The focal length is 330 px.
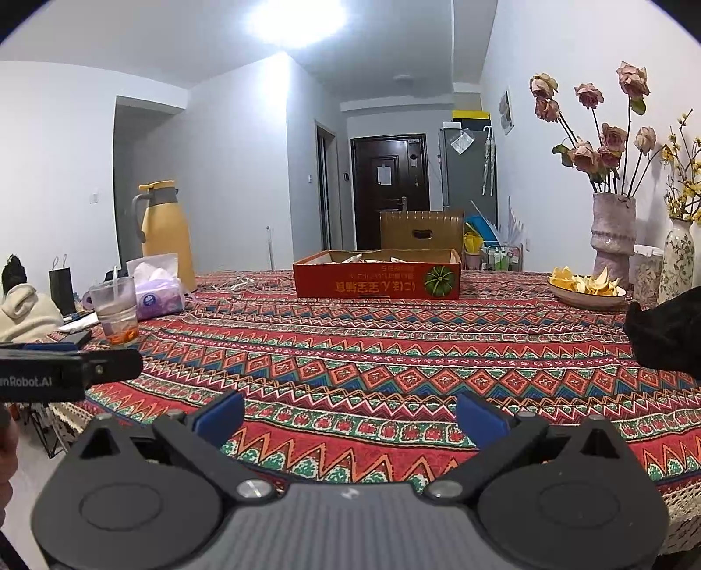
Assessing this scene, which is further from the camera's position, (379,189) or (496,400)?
(379,189)

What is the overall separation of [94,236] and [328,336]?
2.881 metres

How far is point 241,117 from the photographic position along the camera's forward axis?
2.793 meters

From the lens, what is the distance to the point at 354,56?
2762 mm

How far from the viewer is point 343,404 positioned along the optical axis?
0.942 ft

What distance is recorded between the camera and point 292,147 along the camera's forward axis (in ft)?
9.545

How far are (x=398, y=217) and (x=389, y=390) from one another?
4.256 feet

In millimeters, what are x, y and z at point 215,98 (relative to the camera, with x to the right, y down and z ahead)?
(-1512, -2414, 2783)

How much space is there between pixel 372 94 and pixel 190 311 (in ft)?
15.436

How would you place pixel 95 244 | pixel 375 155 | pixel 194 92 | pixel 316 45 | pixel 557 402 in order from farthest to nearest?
pixel 375 155 > pixel 194 92 > pixel 316 45 > pixel 95 244 > pixel 557 402

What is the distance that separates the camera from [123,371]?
0.151 metres

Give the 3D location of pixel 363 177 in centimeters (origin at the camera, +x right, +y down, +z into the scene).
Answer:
(18.3, -220.5, 484.6)

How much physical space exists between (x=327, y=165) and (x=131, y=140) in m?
2.840

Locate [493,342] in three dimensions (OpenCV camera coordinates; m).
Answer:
(0.184, 0.033, 0.394)

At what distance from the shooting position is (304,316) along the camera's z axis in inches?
21.47

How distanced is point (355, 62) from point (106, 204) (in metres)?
3.055

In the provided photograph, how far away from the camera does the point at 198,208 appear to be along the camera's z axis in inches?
127.49

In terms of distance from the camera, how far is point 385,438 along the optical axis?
0.238 meters

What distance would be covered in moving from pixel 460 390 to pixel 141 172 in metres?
4.583

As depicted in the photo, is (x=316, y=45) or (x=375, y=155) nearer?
(x=316, y=45)

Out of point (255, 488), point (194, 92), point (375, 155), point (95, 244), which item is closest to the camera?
point (255, 488)

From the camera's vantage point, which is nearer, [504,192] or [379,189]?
[504,192]

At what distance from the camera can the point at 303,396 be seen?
0.996ft
